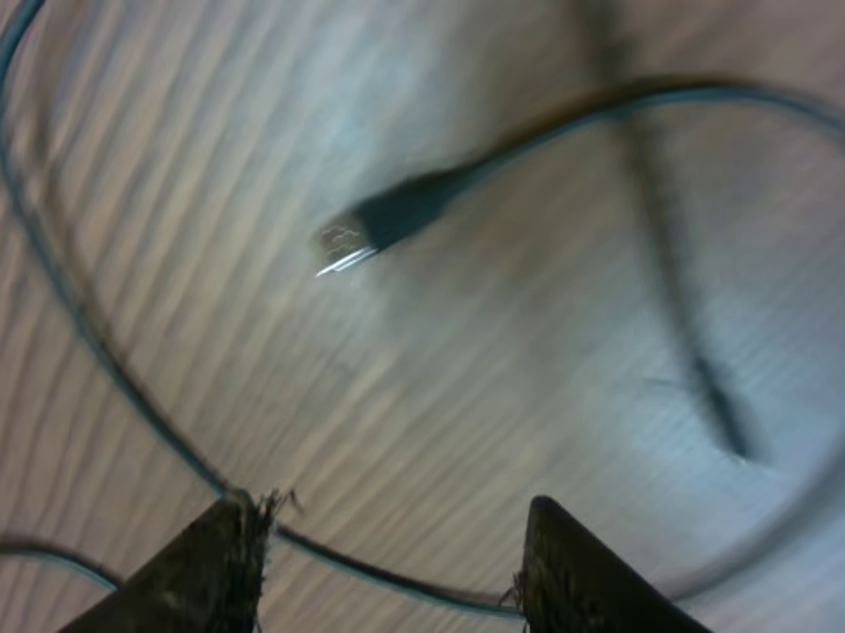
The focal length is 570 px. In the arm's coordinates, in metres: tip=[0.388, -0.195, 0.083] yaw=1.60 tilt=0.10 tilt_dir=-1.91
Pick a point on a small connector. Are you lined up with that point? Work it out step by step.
Small connector: pixel (400, 210)
Spot straight below the gripper: (428, 319)
Error right in the picture: about -0.009 m
Error up in the picture: about 0.033 m
Picture right, in the arm's axes = (cos(yaw), sin(yaw)) = (cos(1.60), sin(1.60)) = (-0.029, 1.000)
Picture up, in the arm's axes = (-sin(yaw), cos(yaw)) = (-1.000, -0.029)
Move = error right * picture right + error up * picture up = -0.009 * (-0.029, 1.000) + 0.033 * (-1.000, -0.029) = (-0.033, -0.010) m
Target = tip + move = (0.388, -0.195) + (-0.033, -0.010) = (0.355, -0.205) m
Distance to move = sqrt((-0.033)^2 + (-0.010)^2) = 0.034 m
Lined up (within 0.02 m)? 0.034 >= 0.02, so no
